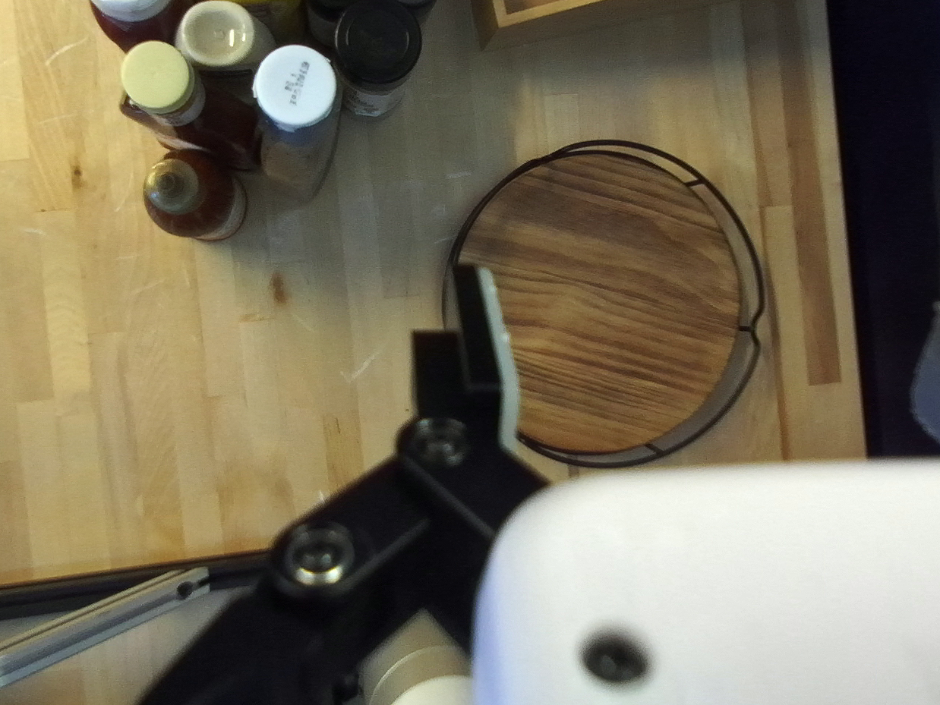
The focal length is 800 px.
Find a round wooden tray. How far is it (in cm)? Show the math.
Location: (596, 237)
Edges: (556, 154), (662, 437)
Apparent size = sqrt((662 - 556)**2 + (437 - 154)**2) = 302 px
True size ~ 23.2 cm
Distance from the camera = focal length * true size / apparent size = 800 * 23.2 / 302 = 61.5 cm
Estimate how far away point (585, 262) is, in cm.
60.7
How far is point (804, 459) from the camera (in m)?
0.65
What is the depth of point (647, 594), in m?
0.07
